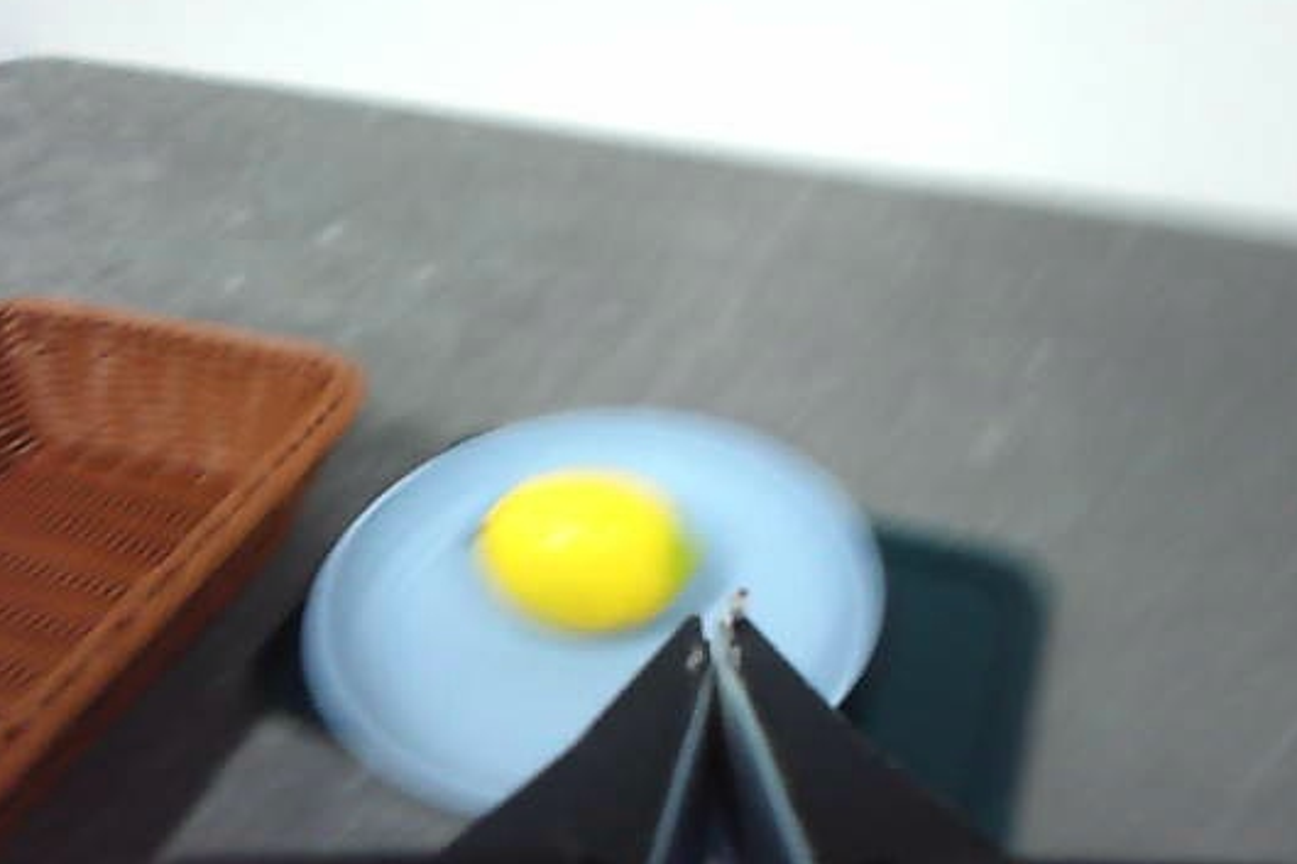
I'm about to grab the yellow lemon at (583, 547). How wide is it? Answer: 7.4 centimetres
